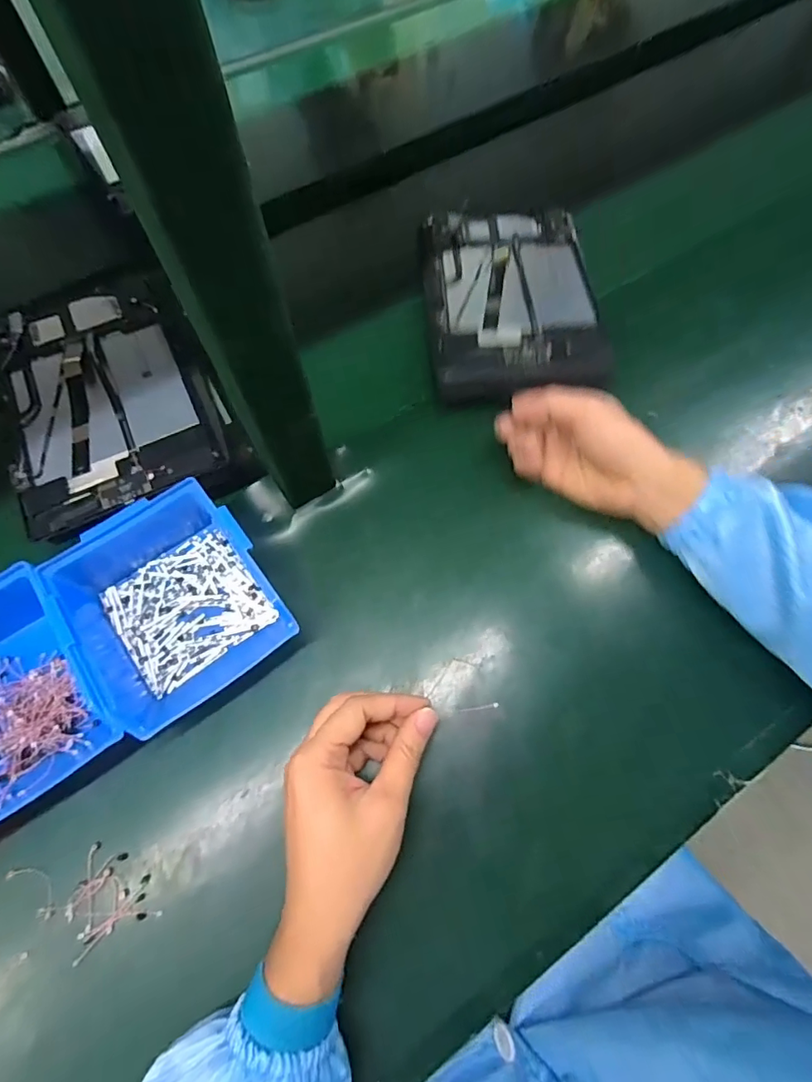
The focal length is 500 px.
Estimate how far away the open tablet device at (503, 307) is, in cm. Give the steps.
Endpoints: (506, 214), (506, 401)
Physical size ≈ 17.9 cm
Size in pixels = 401 - 214 = 187 px
Depth = focal length * physical size / size in pixels = 500 * 17.9 / 187 = 47.9 cm
